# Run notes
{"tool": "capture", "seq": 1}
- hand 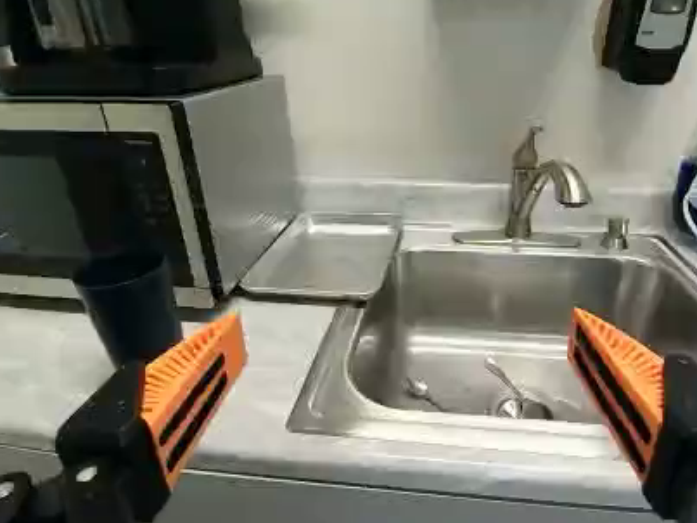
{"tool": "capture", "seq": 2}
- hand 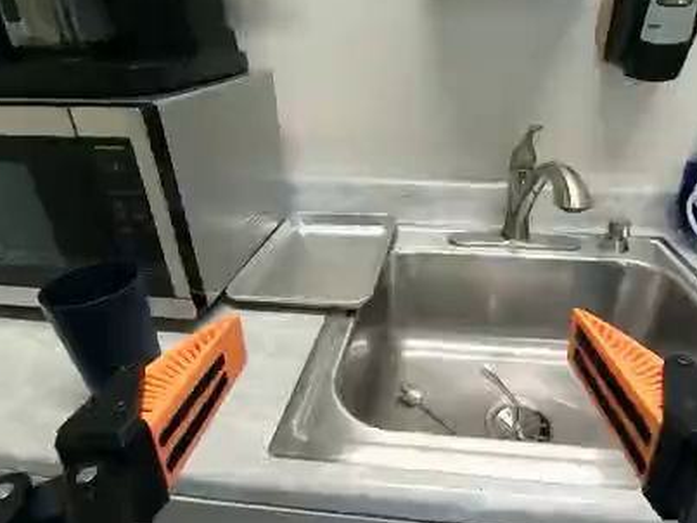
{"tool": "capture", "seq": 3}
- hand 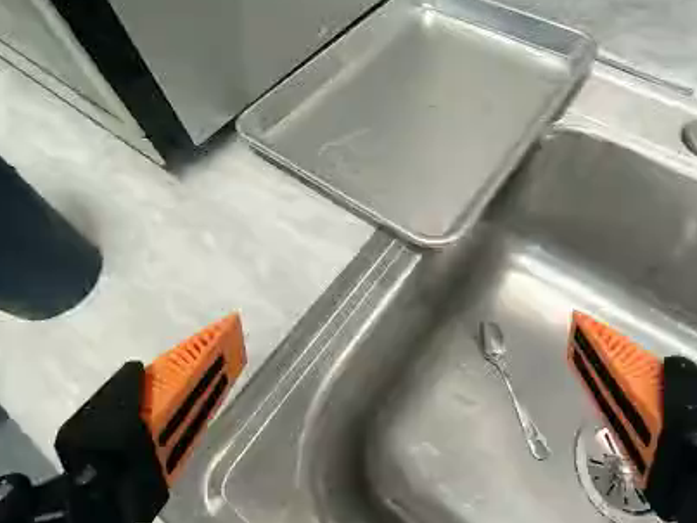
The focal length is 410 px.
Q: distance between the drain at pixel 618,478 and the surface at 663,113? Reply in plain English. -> About 0.389 m.
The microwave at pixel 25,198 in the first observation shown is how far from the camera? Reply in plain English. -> Roughly 0.613 m from the viewpoint.
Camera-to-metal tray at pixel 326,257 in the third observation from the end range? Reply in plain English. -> Somewhere near 0.814 m.
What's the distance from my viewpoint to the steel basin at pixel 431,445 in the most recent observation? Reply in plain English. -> The depth is 0.456 m.
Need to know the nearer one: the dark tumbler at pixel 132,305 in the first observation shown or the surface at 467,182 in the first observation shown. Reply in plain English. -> The nearer one is the dark tumbler at pixel 132,305 in the first observation shown.
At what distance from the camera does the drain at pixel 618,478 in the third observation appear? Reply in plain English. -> I'd estimate 0.428 m.
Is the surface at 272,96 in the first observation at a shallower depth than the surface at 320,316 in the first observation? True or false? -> False.
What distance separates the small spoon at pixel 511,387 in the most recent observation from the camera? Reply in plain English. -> I'd say 0.475 m.
